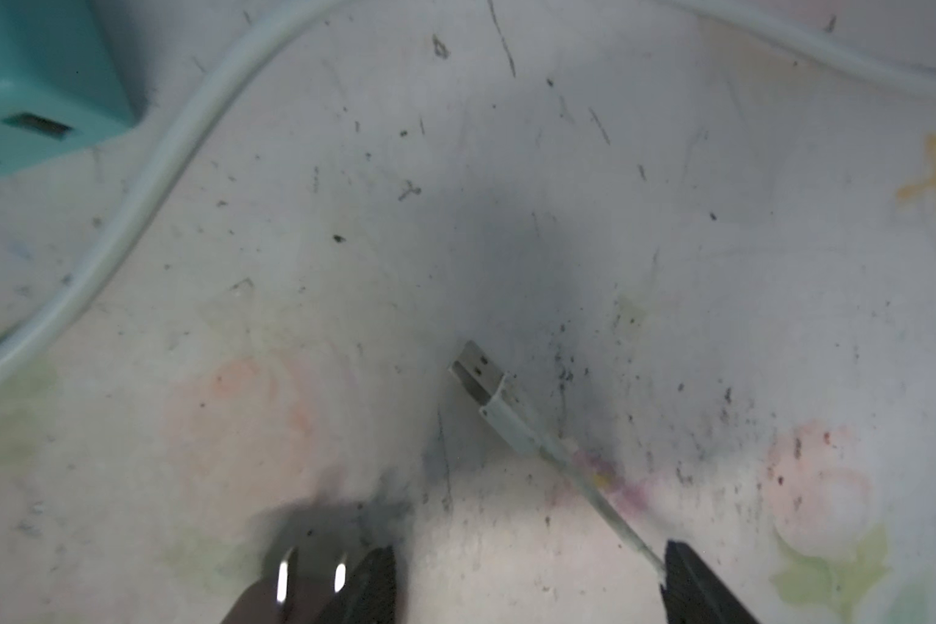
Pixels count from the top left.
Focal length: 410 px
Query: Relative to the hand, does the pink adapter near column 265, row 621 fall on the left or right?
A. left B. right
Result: A
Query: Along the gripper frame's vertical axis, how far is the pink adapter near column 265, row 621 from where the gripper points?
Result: Down: 1.5 cm.
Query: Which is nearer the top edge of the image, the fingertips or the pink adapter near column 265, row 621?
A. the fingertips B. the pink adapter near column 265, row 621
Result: A
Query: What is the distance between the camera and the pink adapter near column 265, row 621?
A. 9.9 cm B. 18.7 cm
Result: A
